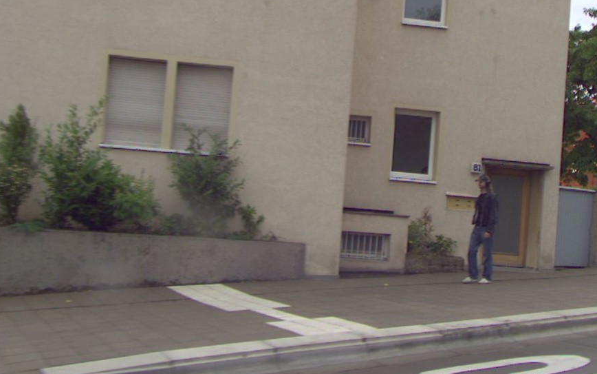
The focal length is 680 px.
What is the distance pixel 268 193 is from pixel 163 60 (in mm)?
2844

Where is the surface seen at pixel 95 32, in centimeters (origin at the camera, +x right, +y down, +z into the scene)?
(-345, -252, 1155)

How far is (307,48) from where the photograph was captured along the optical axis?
11885mm

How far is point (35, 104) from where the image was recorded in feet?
37.5

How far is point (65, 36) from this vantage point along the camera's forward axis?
1149 cm

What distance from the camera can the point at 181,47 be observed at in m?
11.7

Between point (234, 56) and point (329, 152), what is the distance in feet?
7.58

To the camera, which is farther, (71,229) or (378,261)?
(378,261)

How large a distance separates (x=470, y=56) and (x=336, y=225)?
208 inches

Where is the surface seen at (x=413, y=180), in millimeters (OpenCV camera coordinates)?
(2451, -135, 14464)

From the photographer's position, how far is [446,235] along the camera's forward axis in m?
14.2

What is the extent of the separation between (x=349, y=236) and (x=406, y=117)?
490 centimetres

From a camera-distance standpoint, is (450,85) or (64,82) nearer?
(64,82)

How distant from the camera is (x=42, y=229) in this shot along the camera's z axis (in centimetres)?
967

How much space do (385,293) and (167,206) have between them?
418 centimetres

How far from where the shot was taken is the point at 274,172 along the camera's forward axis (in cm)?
1180

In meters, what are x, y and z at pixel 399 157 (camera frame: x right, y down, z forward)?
(2.55, -0.71, 16.93)

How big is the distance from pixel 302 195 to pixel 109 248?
3443mm

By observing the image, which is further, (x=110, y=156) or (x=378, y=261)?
(x=378, y=261)

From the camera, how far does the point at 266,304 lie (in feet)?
28.1

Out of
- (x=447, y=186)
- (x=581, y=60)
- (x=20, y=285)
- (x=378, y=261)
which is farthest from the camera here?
(x=581, y=60)

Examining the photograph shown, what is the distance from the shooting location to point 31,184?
1131 centimetres

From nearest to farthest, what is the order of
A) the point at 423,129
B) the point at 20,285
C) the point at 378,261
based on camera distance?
1. the point at 20,285
2. the point at 378,261
3. the point at 423,129
